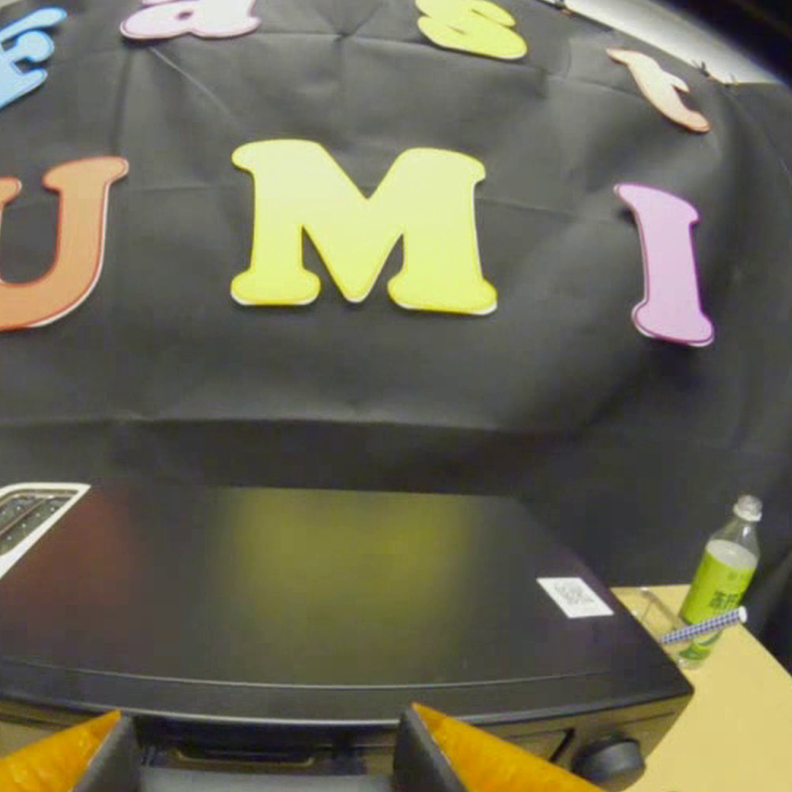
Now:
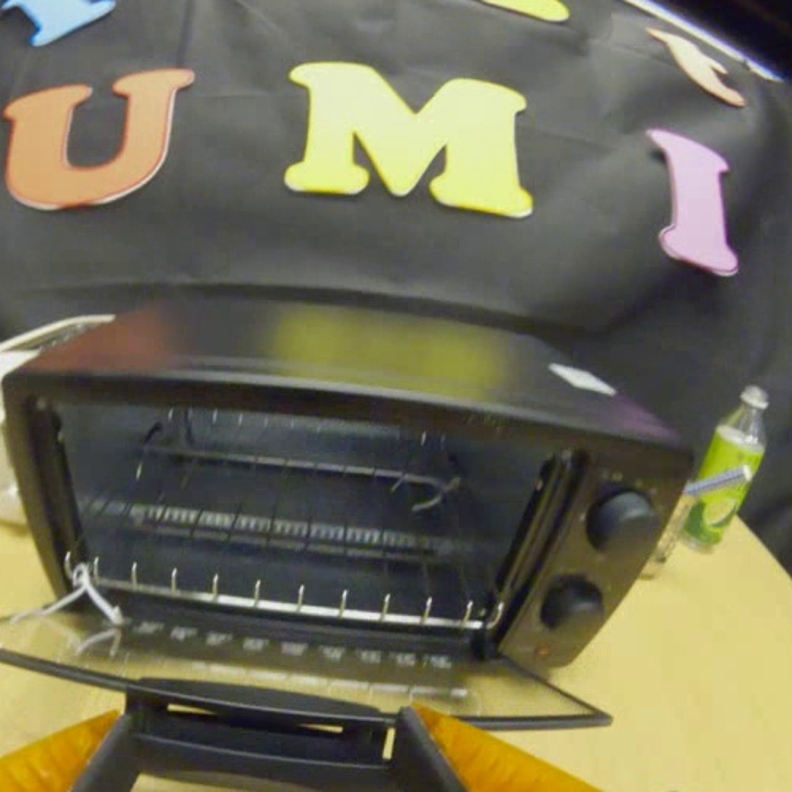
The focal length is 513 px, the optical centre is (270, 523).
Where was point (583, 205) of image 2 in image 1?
[551, 290]
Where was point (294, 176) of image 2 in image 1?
[241, 288]
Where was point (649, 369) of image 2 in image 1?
[626, 465]
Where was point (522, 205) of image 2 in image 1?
[486, 300]
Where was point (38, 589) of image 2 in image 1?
out of view
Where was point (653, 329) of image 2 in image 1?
[628, 419]
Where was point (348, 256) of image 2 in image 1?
[303, 380]
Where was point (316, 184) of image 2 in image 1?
[265, 296]
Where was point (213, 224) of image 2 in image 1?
[155, 351]
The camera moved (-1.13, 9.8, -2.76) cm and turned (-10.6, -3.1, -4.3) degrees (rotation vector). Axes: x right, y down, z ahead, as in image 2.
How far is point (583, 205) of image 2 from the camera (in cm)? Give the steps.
Same point in image 1: (551, 290)
Lens distortion: too large to triangulate
Depth by eye ≈ 45.1 cm
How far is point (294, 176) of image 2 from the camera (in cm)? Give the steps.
Same point in image 1: (241, 288)
Lens distortion: too large to triangulate
Depth by eye ≈ 50.8 cm
